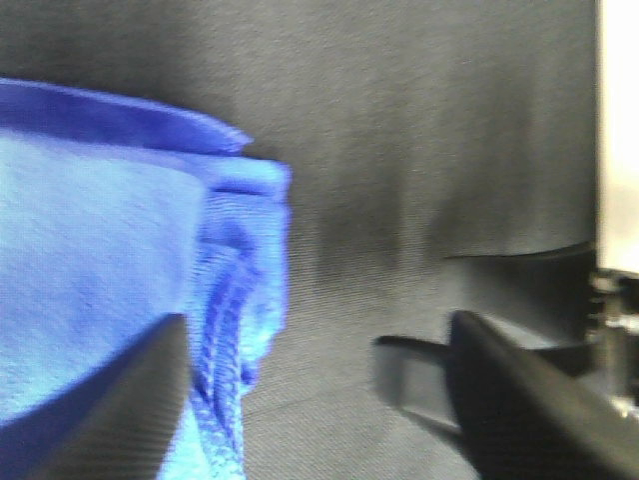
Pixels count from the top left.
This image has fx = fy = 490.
In the gripper's forward direction, the gap from the tips to the blue cloth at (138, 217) measures seven centimetres.
The left-right offset of the blue cloth with respect to the end effector is six centimetres left.
